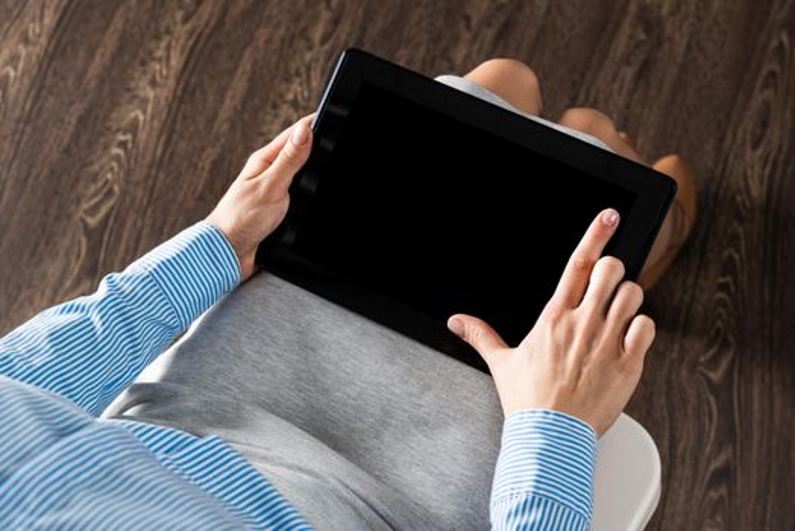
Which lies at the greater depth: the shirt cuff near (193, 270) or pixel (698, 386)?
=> Pixel (698, 386)
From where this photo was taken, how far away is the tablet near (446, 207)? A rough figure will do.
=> 94 centimeters
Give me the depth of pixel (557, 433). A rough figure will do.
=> 88 centimeters
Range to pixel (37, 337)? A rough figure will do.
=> 87 centimeters
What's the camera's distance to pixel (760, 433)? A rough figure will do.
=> 127 centimeters
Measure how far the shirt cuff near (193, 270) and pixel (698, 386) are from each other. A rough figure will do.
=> 58 centimeters
